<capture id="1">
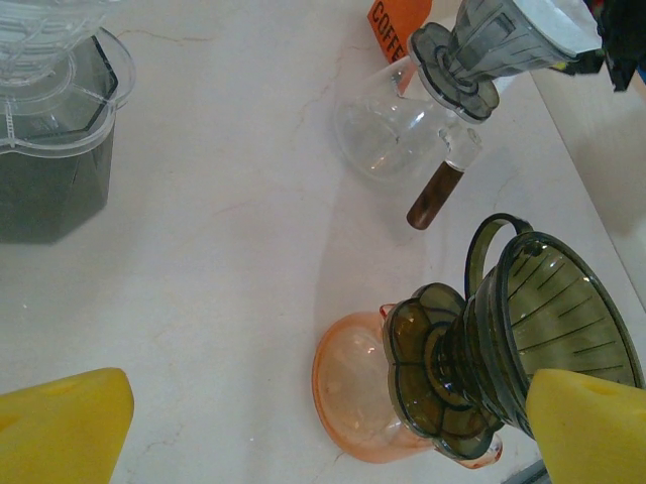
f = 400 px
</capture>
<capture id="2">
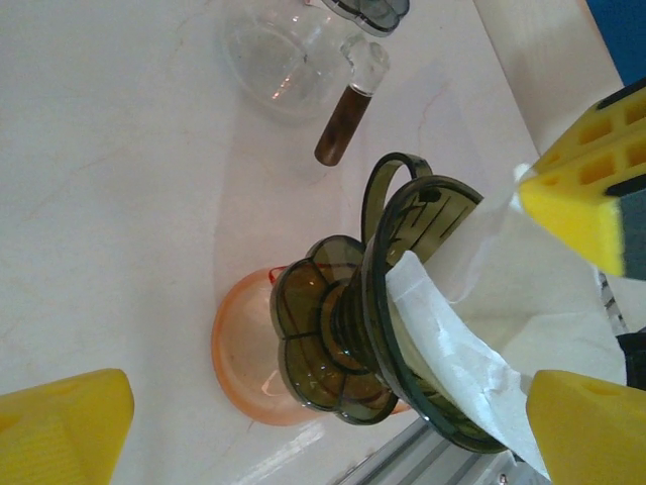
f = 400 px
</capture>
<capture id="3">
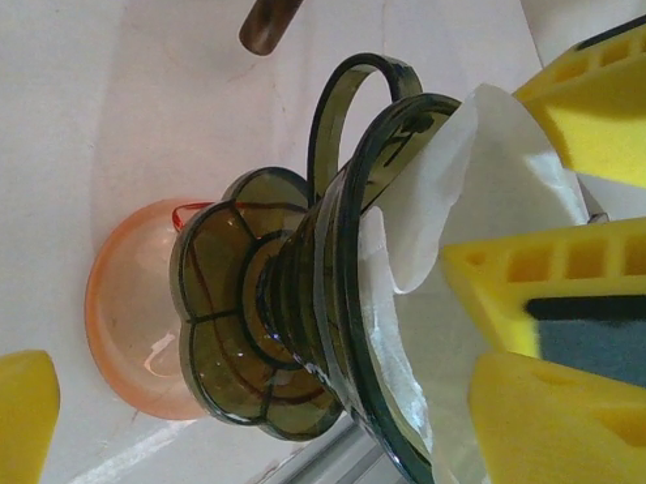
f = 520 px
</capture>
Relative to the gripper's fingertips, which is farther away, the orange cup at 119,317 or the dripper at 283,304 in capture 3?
the orange cup
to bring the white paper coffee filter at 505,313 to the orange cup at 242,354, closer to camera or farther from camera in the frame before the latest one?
farther
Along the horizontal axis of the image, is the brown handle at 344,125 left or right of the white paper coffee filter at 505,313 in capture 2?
left
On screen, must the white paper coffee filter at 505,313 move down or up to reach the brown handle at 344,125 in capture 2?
up
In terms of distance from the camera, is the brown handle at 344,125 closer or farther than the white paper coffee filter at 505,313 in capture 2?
farther
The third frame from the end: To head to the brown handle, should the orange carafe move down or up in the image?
up
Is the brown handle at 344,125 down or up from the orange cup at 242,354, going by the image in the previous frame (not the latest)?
up
